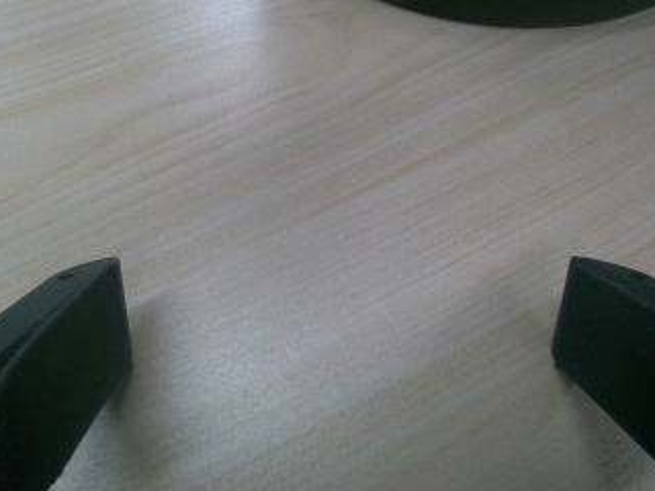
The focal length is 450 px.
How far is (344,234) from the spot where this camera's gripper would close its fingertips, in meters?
0.01

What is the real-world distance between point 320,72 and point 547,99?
7.2cm

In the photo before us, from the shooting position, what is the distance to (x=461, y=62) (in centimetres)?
14.9

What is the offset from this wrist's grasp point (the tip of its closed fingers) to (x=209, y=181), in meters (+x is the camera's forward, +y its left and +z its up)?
(0.009, 0.034, 0.026)

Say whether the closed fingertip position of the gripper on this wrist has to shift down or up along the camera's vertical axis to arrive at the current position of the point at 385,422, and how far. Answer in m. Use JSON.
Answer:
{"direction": "down", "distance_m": 0.032}

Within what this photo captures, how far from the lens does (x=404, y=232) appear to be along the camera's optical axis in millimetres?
120

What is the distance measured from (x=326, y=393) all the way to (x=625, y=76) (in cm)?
14.0

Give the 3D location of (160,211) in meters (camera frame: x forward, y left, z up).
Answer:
(0.118, 0.045, 0.009)

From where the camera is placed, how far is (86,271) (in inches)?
2.99

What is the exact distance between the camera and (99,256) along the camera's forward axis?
11.1 centimetres

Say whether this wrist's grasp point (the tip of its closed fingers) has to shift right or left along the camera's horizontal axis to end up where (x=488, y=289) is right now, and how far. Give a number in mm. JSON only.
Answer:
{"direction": "right", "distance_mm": 39}

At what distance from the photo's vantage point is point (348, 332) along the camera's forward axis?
4.23 inches

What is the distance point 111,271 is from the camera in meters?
0.08

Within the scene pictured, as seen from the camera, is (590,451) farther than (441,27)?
No

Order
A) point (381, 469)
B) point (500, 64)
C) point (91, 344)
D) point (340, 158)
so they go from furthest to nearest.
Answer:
point (500, 64) → point (340, 158) → point (381, 469) → point (91, 344)

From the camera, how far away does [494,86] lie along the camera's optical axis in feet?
0.48

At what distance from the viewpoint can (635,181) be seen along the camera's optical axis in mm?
133

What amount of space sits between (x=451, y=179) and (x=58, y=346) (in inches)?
4.14

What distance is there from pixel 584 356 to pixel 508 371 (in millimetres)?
23

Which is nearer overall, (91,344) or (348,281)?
(91,344)

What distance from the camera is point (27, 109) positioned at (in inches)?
5.13

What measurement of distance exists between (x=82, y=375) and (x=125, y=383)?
32mm

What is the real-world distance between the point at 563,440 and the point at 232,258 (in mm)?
86

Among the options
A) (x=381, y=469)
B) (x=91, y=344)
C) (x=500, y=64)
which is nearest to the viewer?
(x=91, y=344)

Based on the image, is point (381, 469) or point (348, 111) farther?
point (348, 111)

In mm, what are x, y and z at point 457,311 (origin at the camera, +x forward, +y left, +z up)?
(112, -32, -16)

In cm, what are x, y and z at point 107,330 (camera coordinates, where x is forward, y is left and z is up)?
(7.7, 3.9, -1.5)
